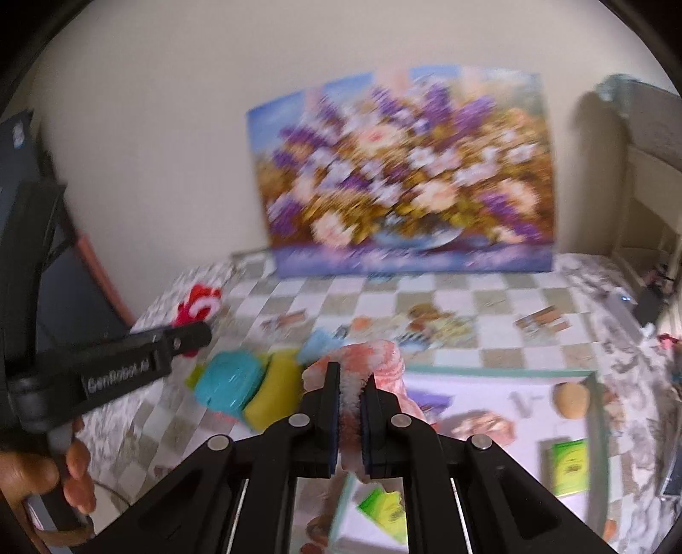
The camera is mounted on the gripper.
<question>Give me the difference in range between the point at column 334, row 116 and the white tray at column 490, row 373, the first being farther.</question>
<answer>around 122 mm</answer>
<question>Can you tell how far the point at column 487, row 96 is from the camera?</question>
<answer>around 297 mm</answer>
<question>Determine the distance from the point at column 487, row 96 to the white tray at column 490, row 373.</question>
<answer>around 446 mm</answer>
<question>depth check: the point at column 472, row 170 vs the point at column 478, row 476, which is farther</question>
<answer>the point at column 472, row 170</answer>
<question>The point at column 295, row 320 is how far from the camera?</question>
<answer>around 463 mm</answer>
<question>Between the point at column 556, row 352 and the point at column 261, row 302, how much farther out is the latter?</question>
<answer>around 254 mm</answer>
